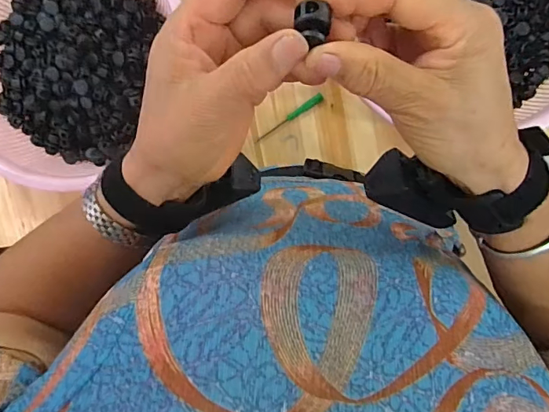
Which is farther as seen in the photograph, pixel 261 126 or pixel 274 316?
pixel 261 126

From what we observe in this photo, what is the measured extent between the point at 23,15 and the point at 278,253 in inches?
18.95

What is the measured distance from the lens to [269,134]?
22.63 inches

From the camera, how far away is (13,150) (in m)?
0.557

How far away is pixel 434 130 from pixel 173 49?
0.132m

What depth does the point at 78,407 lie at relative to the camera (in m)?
0.190

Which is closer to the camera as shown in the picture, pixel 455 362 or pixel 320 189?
pixel 455 362

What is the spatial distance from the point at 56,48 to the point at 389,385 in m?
0.518

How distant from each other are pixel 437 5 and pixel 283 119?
374 mm

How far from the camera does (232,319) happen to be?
0.217 m

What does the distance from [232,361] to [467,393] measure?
104mm

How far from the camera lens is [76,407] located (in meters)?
0.190

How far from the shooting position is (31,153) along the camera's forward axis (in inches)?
22.02

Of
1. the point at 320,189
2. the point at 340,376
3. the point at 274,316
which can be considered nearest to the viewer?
the point at 340,376

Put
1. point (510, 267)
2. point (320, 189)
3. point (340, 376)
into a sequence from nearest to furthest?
point (340, 376), point (510, 267), point (320, 189)

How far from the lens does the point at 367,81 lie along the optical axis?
0.695ft

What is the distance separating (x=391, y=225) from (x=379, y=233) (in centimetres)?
3.2

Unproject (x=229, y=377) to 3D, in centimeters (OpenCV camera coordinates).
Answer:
(-1.9, 7.2, 19.6)

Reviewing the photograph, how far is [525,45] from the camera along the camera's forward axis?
519 millimetres

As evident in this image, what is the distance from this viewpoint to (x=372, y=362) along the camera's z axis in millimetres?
208

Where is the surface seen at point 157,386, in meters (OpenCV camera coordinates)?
(-0.049, 0.075, 0.192)

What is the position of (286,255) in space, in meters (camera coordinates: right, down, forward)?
(0.007, 0.028, 0.261)

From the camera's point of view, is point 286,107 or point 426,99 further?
point 286,107
